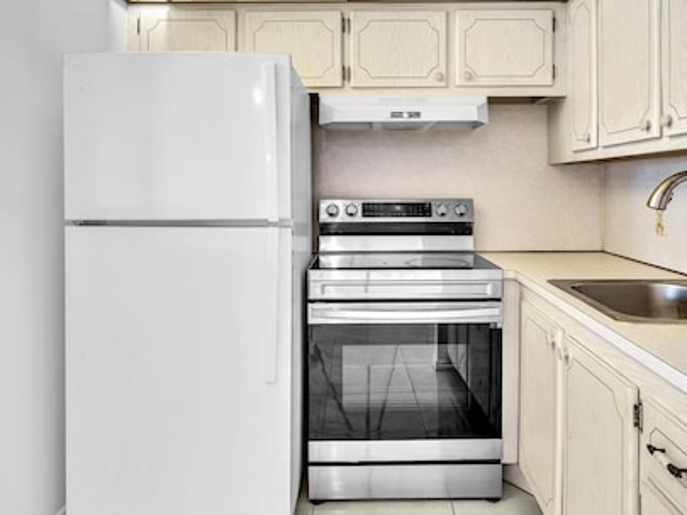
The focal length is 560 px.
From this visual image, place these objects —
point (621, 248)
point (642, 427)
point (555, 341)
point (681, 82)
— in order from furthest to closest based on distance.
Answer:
point (621, 248), point (555, 341), point (681, 82), point (642, 427)

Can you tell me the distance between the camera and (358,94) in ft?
8.28

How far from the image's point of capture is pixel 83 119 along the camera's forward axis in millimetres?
1908

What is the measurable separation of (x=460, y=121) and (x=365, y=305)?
942 millimetres

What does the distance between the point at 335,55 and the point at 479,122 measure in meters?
0.73

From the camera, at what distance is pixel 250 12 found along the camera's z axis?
2.50 m

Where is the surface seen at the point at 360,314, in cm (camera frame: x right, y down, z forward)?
(7, 22, 224)

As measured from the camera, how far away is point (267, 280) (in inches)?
76.8

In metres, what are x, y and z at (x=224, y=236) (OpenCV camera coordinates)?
(-0.40, -0.08, 1.93)

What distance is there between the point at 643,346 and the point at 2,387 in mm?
1855

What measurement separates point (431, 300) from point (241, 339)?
0.75 meters

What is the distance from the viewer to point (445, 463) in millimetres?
2320

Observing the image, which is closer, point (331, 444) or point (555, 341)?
point (555, 341)

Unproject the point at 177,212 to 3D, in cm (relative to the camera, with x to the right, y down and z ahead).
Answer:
(-56, -16, 193)

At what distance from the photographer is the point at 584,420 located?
1.57m

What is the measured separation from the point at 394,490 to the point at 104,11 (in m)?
2.34

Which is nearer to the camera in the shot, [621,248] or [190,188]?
[190,188]

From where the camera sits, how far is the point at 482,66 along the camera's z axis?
2.48m

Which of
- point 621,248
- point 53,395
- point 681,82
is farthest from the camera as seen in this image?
point 621,248

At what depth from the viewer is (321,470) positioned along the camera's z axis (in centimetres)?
234

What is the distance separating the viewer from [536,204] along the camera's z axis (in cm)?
288

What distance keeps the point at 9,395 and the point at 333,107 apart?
5.34ft

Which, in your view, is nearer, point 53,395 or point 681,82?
point 681,82
